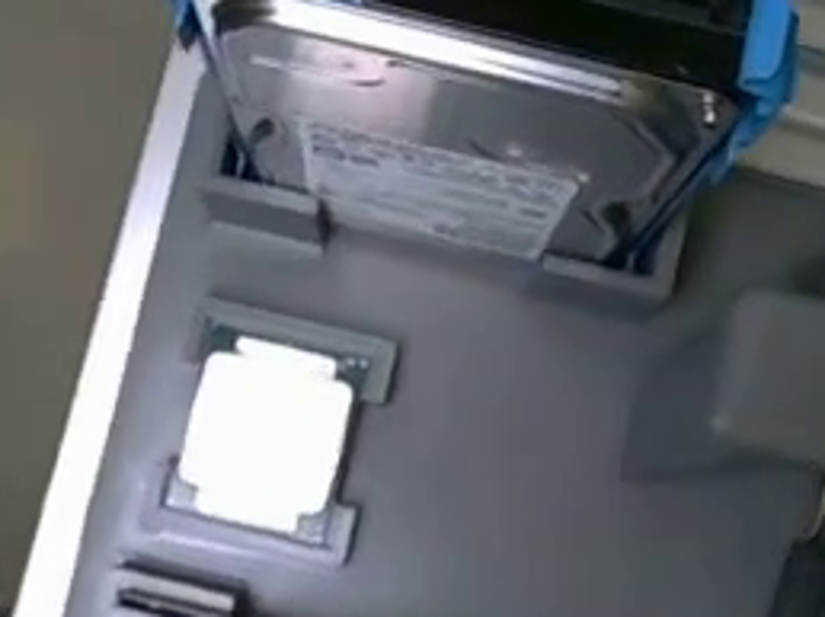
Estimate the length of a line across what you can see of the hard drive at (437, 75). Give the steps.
True size ≈ 10.6 cm
Opposite edges: (183, 10), (738, 152)
Size in pixels = sqrt((738 - 183)^2 + (152 - 10)^2) = 573 px
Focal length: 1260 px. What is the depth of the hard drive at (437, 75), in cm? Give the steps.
Depth = focal length * true size / size in pixels = 1260 * 10.6 / 573 = 23.3 cm
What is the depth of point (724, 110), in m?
0.216
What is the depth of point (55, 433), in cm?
122.3
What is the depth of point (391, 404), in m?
0.356
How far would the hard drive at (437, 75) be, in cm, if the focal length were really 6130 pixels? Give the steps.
Depth = focal length * true size / size in pixels = 6130 * 10.6 / 573 = 113.4 cm
